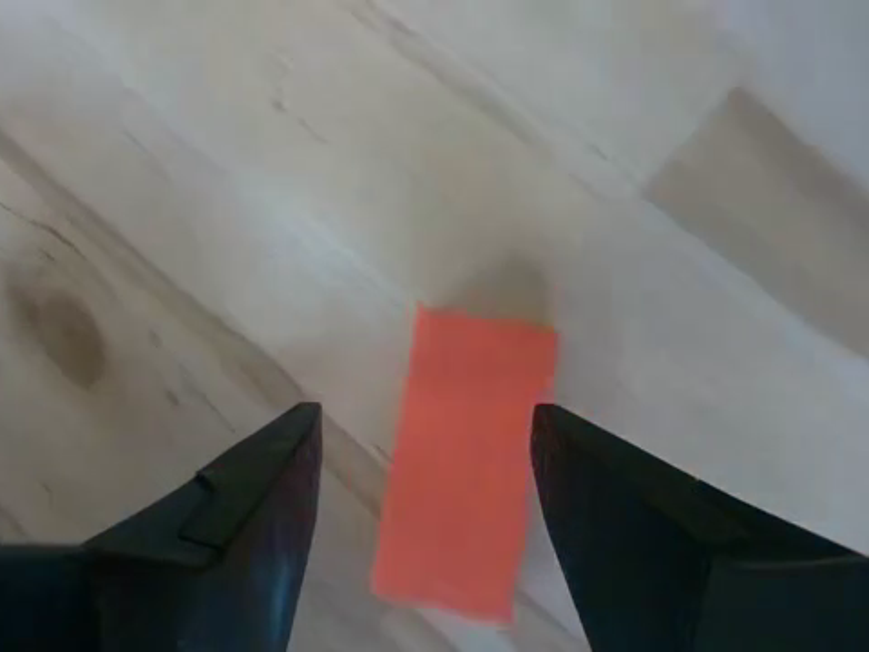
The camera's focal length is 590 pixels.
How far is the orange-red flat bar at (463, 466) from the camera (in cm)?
11.9
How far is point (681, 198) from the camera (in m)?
0.13
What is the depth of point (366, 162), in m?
0.14
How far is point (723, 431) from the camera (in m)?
0.12
